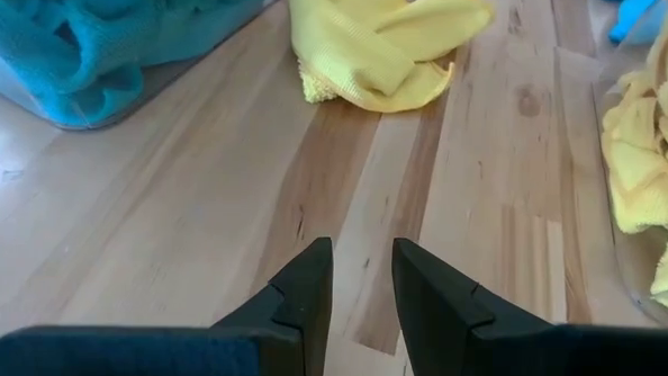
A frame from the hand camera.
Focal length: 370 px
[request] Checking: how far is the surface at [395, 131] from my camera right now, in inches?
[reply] 10.0 in
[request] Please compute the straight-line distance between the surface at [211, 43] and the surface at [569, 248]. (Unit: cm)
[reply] 28.1 cm
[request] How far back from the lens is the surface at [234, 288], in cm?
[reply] 17.9 cm
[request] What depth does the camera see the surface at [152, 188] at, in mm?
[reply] 203 mm
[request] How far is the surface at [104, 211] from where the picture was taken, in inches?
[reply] 7.6 in
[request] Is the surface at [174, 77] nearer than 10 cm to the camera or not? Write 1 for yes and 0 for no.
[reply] 0
